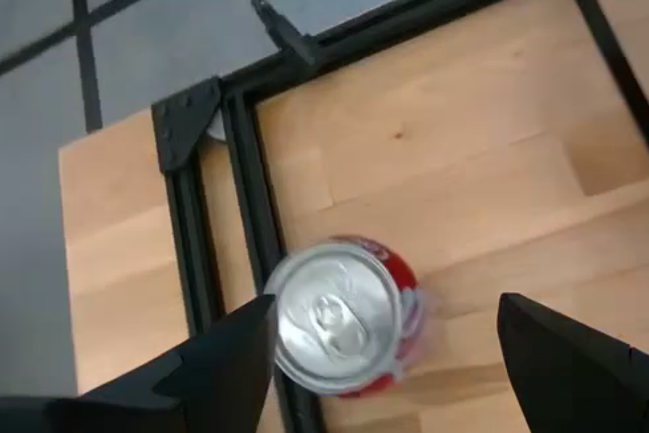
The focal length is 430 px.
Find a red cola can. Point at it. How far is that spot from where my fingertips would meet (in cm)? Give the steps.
Where the fingertips would meet: pixel (382, 312), depth ≈ 11.0 cm
Red cola can: pixel (341, 319), depth ≈ 16.5 cm
Forward = object depth - fingertip depth = 16.5 - 11.0 = 5.5 cm
Right of the fingertips ≈ -1.0 cm
Down from the fingertips ≈ 1.3 cm
Straight-line distance = √(forward² + right² + down²) = √(5.5² + (-1.0)² + 1.3²) = 5.7 cm
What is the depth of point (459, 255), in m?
0.28
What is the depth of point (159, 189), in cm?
34.6
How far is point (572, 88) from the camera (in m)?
0.28
